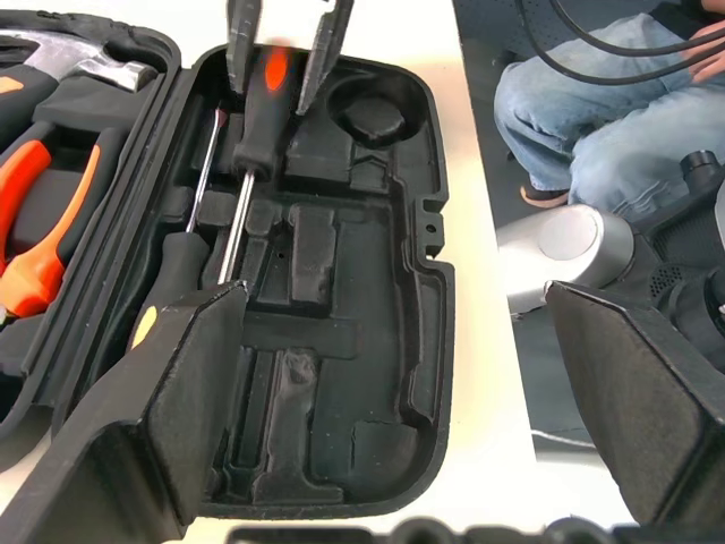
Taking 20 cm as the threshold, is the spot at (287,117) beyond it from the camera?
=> Yes
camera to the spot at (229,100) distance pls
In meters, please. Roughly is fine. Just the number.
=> 0.25
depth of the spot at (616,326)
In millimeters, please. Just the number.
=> 76
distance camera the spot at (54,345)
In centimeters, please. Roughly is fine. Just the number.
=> 16
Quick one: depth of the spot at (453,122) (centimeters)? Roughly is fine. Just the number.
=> 30
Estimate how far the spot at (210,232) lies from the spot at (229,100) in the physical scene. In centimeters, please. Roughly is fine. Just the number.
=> 10
